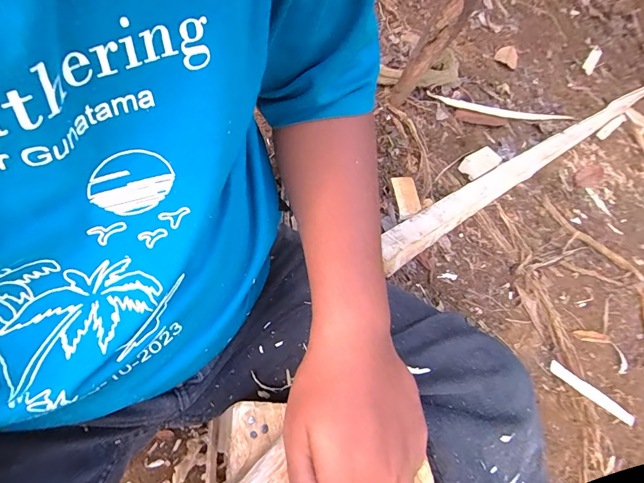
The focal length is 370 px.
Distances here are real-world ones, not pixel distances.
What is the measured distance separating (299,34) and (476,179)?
67.2 centimetres

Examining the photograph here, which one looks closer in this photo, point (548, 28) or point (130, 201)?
point (130, 201)

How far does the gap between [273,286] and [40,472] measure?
0.743 ft

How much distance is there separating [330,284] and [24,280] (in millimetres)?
172

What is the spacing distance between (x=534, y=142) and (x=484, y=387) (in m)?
0.838

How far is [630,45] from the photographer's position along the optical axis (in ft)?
6.882

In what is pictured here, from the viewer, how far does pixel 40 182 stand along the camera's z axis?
0.144m

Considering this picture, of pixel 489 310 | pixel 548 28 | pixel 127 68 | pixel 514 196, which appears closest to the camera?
pixel 127 68

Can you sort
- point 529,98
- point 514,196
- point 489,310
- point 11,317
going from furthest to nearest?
1. point 529,98
2. point 514,196
3. point 489,310
4. point 11,317

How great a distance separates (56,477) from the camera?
0.241 metres

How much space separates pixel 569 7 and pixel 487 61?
821mm

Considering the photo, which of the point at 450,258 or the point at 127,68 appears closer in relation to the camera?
the point at 127,68

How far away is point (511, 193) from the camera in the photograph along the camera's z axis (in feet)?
2.825

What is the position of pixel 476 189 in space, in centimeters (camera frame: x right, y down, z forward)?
(32.0, -10.9, 78.6)

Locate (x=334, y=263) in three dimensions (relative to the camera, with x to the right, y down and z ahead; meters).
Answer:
(0.008, 0.015, 0.257)

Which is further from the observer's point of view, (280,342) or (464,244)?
(464,244)

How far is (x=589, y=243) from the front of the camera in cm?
84.8

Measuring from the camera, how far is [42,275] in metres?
0.168

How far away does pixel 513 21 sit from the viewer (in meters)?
1.289

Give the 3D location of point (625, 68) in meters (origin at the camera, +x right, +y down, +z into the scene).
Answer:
(1.454, -0.832, 1.857)

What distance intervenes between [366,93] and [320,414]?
229 millimetres

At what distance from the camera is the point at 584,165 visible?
1048 millimetres

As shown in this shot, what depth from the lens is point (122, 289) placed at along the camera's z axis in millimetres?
186
